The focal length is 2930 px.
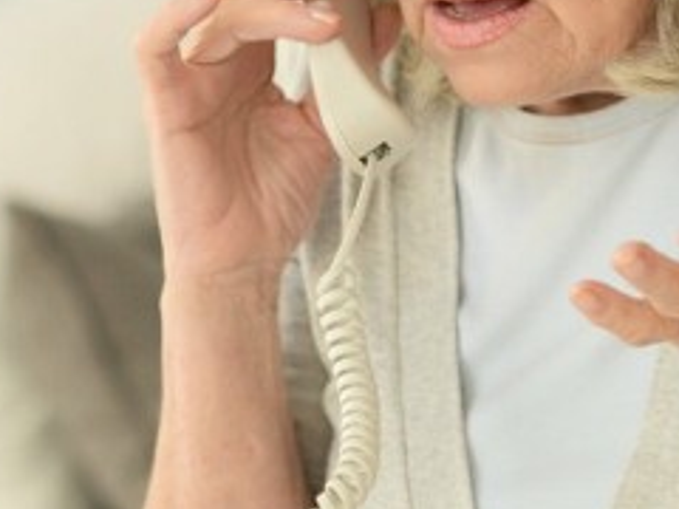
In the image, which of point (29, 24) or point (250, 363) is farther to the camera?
point (29, 24)

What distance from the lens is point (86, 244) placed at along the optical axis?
98.0 inches

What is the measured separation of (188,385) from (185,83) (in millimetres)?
157

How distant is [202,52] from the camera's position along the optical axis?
146cm

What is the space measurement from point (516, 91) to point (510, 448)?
0.20 metres

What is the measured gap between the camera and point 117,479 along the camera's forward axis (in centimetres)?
252

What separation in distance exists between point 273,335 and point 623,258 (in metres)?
0.44

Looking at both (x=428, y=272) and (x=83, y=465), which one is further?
(x=83, y=465)

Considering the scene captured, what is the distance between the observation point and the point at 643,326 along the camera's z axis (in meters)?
1.17

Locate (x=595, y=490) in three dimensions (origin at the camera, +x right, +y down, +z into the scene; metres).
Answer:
(0.13, 0.12, 1.48)

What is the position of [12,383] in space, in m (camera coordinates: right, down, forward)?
(-0.29, 0.11, 2.59)

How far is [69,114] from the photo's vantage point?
2785mm

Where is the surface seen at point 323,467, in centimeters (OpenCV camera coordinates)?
(-1, 11, 158)

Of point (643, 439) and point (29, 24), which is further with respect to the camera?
point (29, 24)

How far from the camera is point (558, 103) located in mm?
1543

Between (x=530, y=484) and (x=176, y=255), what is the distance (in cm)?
22

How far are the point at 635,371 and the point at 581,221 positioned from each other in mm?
88

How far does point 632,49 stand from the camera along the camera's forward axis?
146 centimetres

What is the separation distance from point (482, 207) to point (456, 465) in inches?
5.6

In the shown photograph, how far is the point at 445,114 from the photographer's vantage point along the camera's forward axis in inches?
61.4

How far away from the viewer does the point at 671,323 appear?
118 cm
